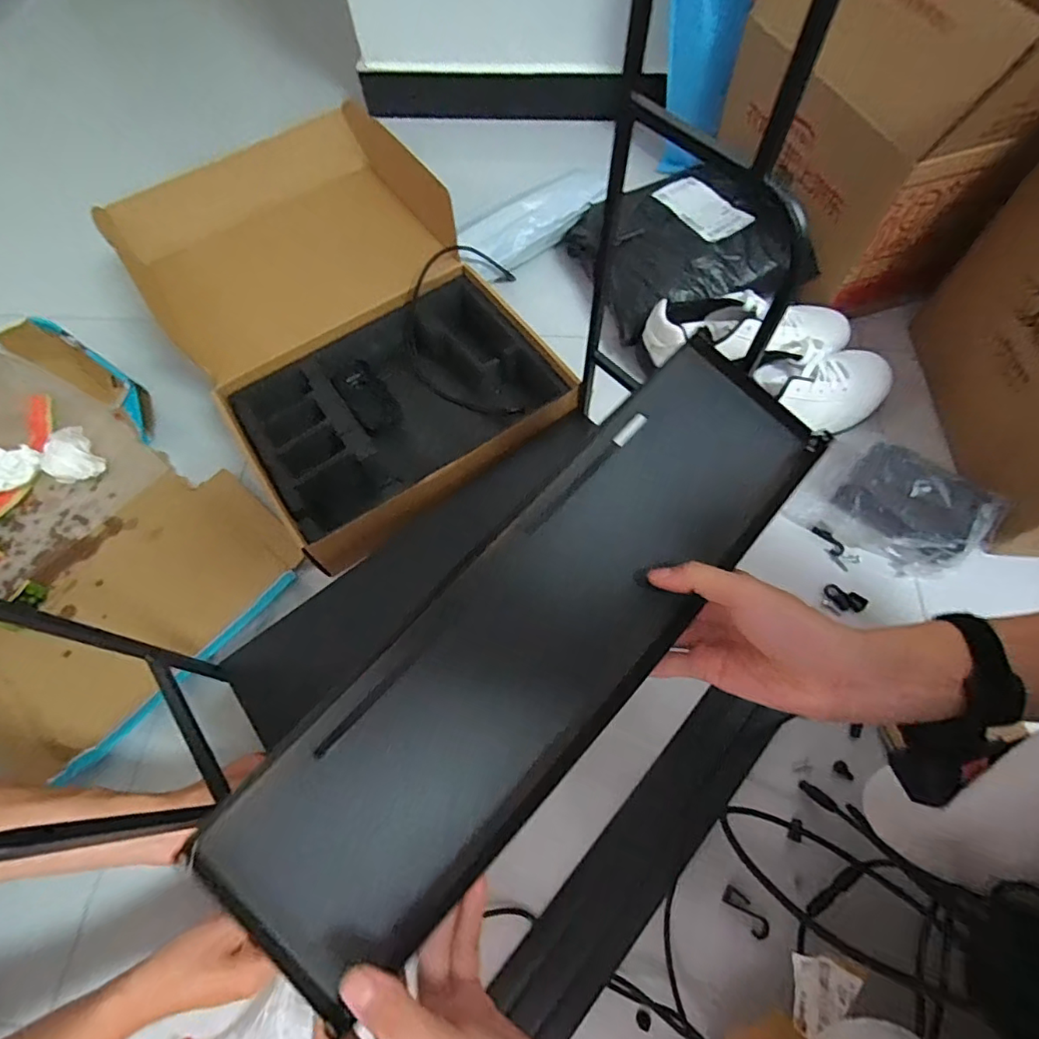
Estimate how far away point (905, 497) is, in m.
0.575
